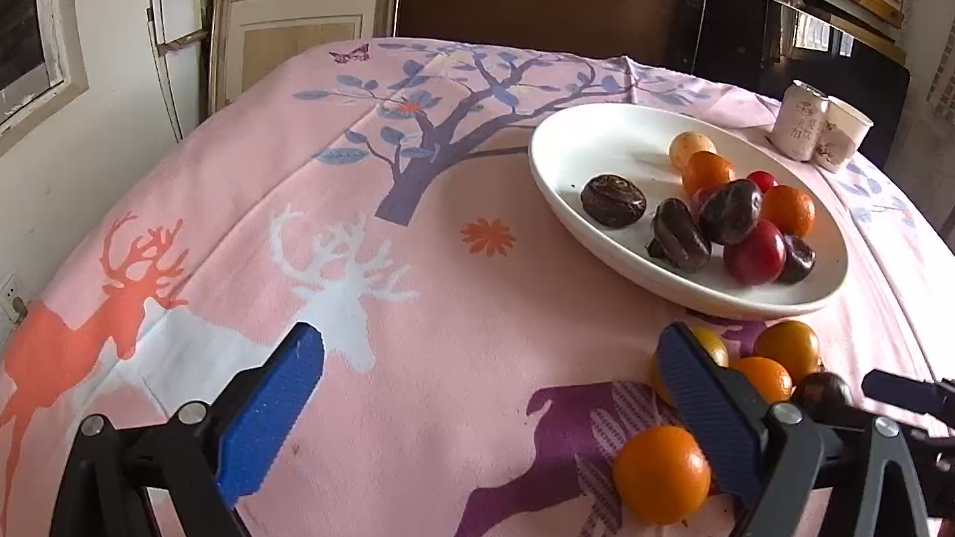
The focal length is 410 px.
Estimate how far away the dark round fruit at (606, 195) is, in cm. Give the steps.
True size ≈ 3.9 cm
Opposite edges: (588, 182), (638, 220)
Size in the image = √((638 − 588)² + (220 − 182)²) = 63 px
Depth = focal length × true size ÷ size in the image = 410 × 3.9 ÷ 63 = 25.4 cm
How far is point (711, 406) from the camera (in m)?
0.08
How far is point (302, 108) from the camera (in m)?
0.37
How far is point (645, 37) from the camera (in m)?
1.05
